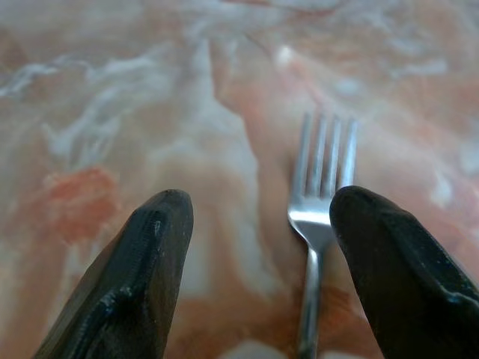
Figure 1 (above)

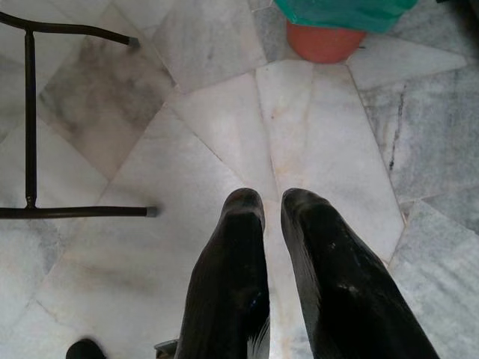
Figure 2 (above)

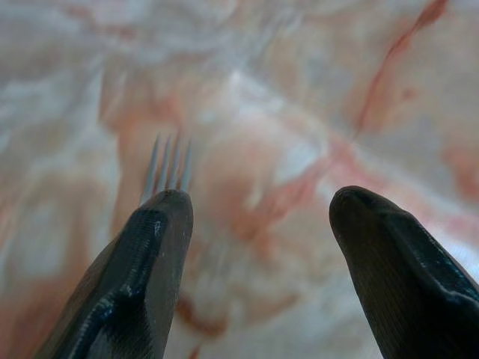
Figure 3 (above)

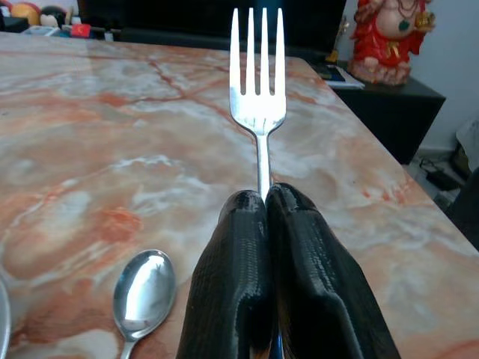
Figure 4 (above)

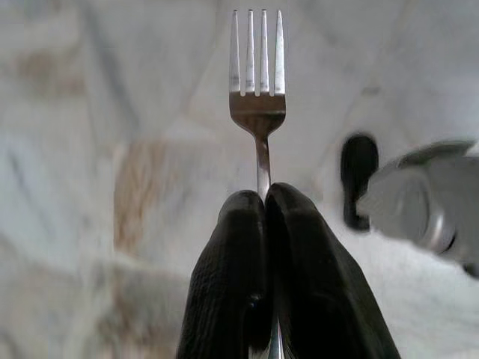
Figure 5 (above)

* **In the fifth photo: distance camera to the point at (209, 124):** 0.68 meters
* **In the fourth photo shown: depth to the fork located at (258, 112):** 0.13 meters
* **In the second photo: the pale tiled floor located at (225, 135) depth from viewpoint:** 0.74 meters
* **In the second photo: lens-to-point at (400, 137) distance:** 0.72 meters
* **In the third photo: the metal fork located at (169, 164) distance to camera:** 0.18 meters
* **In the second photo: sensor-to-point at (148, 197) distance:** 0.71 meters
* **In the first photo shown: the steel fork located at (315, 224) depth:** 0.12 meters
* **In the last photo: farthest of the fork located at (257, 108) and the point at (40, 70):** the point at (40, 70)
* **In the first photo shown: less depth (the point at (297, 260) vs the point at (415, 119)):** the point at (297, 260)
